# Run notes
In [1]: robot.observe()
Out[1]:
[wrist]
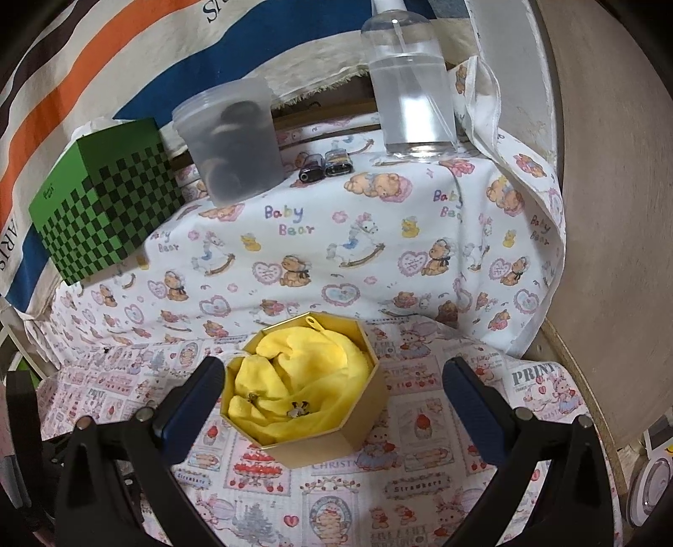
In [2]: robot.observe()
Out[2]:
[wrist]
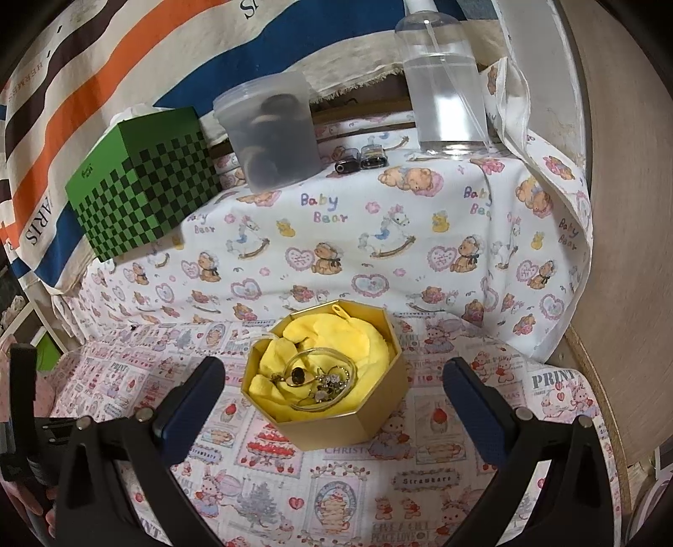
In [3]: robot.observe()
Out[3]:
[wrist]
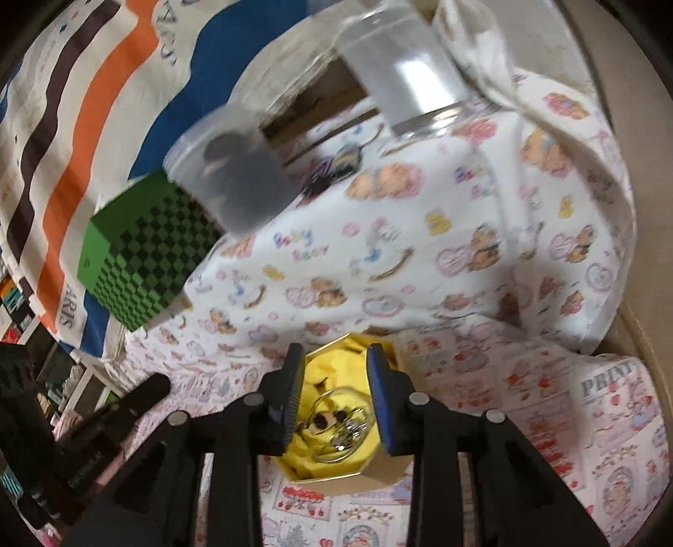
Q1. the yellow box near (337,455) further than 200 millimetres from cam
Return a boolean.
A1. false

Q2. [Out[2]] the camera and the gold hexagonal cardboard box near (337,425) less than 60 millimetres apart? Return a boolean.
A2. false

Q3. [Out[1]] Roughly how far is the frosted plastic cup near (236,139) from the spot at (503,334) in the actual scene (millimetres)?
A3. 361 millimetres

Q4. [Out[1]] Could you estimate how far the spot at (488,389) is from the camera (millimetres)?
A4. The depth is 73 millimetres.

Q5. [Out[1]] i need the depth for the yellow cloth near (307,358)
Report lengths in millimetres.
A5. Maybe 210 millimetres.

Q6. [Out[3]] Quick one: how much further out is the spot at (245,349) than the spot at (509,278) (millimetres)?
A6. 121 millimetres farther.

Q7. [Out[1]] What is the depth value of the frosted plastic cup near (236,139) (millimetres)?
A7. Looks like 177 millimetres.

